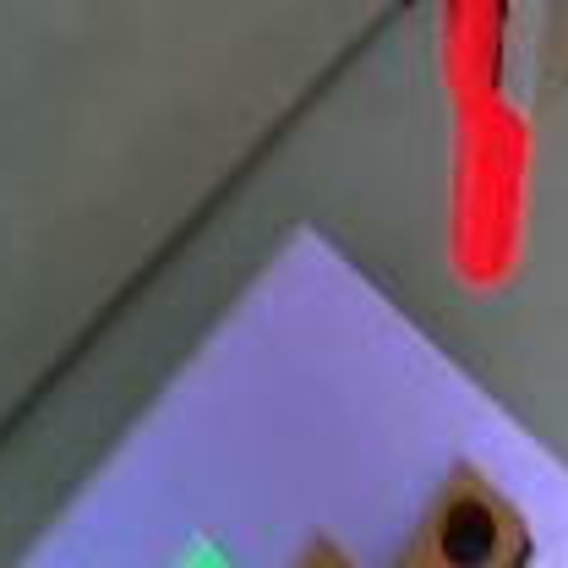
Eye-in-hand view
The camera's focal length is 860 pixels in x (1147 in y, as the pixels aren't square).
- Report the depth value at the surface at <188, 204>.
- 42.2 centimeters
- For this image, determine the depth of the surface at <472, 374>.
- 37.3 centimeters
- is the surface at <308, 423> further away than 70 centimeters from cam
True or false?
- False
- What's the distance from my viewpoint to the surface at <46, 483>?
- 38.3 centimeters
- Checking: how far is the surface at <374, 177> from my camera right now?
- 42.8 centimeters
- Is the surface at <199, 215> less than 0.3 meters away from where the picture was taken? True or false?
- False
